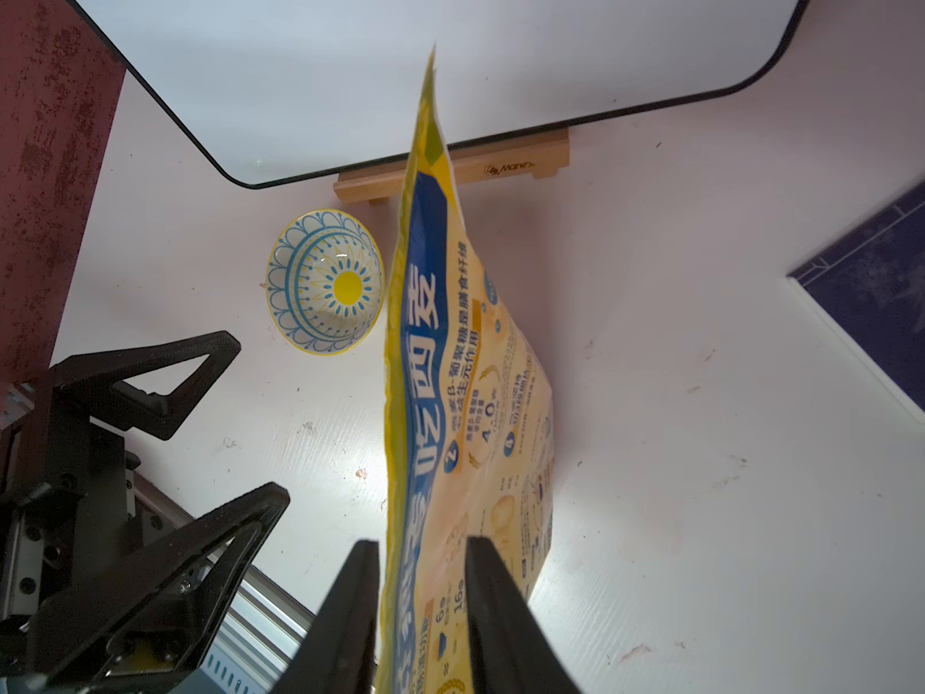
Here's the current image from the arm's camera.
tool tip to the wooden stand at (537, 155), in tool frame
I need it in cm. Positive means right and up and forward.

8.5, 7.3, 25.0

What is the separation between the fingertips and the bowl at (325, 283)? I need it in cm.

33.1

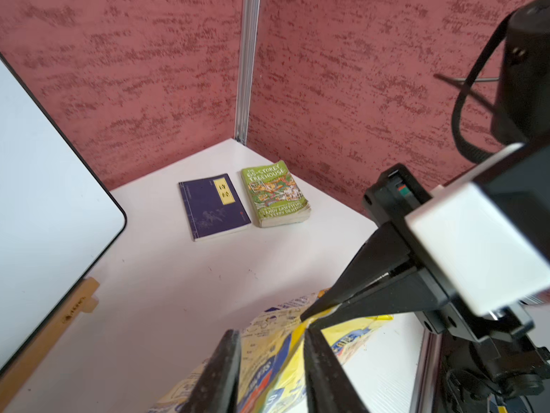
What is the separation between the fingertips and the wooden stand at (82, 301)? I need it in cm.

37.3

